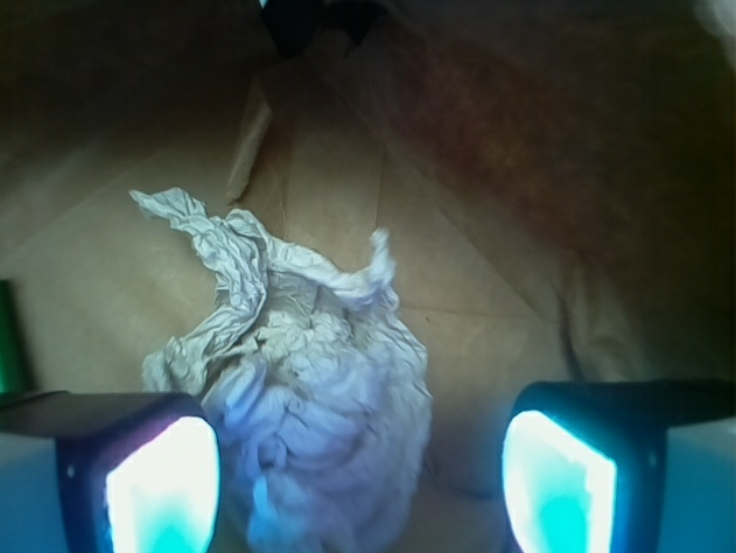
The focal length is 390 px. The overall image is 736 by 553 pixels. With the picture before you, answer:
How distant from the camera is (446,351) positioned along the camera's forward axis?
0.391 ft

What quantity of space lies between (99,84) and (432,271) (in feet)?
0.370

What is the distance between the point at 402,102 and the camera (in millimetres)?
124

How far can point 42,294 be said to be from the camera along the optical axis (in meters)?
0.097

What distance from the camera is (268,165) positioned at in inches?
4.57

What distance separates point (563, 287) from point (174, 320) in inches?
4.87

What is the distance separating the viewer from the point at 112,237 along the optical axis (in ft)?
0.338

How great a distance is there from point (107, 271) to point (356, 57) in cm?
9.7

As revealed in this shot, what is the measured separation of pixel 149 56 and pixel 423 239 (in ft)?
0.323

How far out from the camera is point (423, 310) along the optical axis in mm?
121

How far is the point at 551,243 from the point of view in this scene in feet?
0.436

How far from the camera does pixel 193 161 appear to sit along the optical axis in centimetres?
11.0

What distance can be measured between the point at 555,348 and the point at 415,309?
0.162 ft

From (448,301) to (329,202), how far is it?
0.160 feet

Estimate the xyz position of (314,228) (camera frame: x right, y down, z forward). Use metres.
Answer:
(-0.016, -0.015, 0.118)

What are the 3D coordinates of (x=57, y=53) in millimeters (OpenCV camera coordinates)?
(-84, -61, 92)

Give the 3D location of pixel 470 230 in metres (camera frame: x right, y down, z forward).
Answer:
(0.034, -0.015, 0.130)

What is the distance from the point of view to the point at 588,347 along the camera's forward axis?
0.422ft
